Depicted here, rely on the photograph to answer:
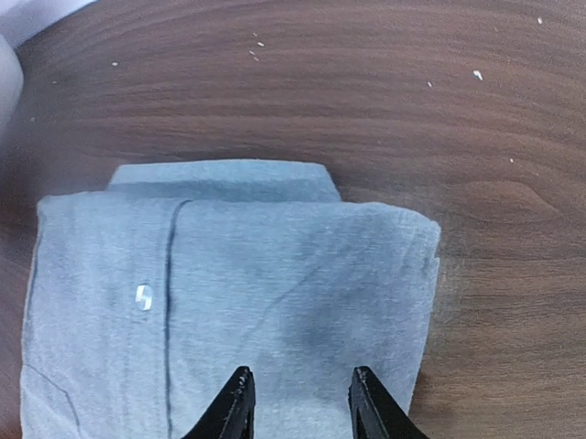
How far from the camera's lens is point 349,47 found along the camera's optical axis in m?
0.166

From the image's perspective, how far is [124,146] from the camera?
19.1 centimetres

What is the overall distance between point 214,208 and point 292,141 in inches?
2.31

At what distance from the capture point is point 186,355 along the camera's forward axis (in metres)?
0.118

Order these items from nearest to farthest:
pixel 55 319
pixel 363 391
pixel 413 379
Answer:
pixel 363 391 → pixel 413 379 → pixel 55 319

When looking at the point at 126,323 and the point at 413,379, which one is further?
the point at 126,323

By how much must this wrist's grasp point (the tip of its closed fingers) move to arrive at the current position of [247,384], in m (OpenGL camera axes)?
(-0.017, 0.003, 0.007)

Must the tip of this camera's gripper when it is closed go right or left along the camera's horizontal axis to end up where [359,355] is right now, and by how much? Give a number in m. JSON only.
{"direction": "right", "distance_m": 0.022}

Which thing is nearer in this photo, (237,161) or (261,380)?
(261,380)

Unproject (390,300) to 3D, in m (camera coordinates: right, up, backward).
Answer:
(0.034, -0.030, -0.108)

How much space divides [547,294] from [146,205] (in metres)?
0.203

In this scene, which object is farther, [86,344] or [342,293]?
[86,344]

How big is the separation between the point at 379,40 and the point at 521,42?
0.097m

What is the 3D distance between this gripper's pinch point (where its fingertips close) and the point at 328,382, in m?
0.022

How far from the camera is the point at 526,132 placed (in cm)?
13.2

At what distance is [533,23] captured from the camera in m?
0.141

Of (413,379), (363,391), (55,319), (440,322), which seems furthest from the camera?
(55,319)

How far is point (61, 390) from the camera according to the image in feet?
0.436

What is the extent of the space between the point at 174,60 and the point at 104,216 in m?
0.127

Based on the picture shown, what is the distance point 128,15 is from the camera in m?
0.235

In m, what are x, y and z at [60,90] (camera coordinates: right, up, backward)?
(-0.246, 0.133, -0.238)

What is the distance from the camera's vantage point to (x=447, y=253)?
0.434 feet

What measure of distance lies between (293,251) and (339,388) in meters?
0.057

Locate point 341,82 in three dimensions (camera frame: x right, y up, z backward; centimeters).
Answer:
(2.5, 7.6, -16.2)

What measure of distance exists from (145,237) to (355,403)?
113 millimetres

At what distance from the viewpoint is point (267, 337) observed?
0.375 feet

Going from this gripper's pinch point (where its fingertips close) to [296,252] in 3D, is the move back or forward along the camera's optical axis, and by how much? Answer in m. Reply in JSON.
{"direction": "forward", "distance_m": 0.023}
